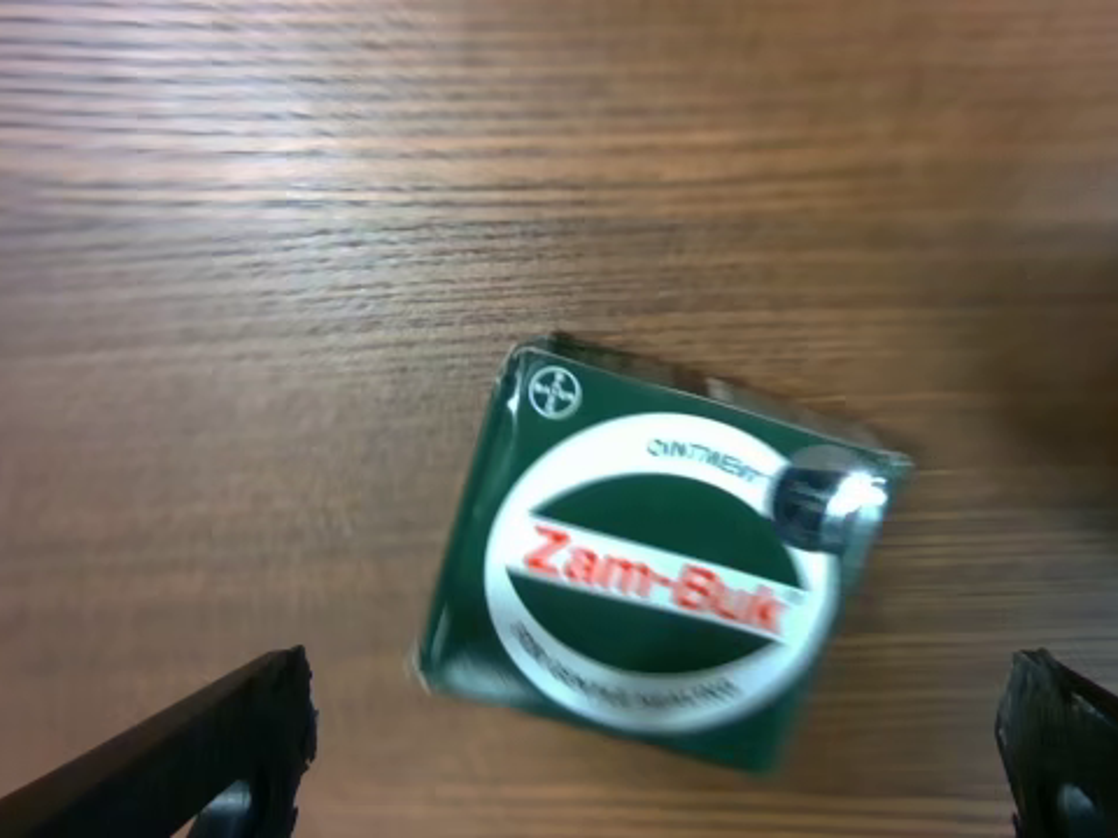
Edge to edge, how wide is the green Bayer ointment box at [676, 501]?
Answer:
The breadth of the green Bayer ointment box at [676, 501] is about 0.064m.
